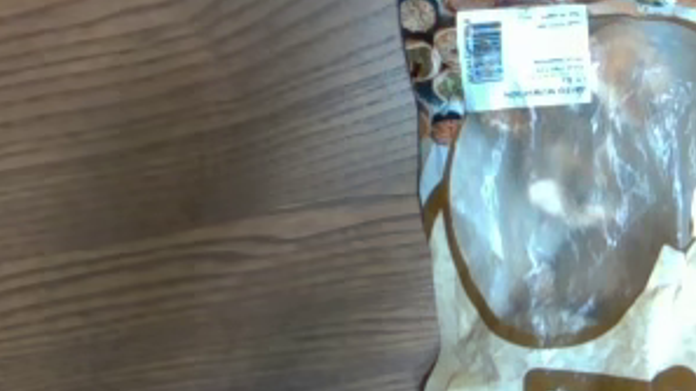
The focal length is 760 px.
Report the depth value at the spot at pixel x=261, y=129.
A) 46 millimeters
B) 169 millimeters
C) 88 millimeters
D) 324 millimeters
D

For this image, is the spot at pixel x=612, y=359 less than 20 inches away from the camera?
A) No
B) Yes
B

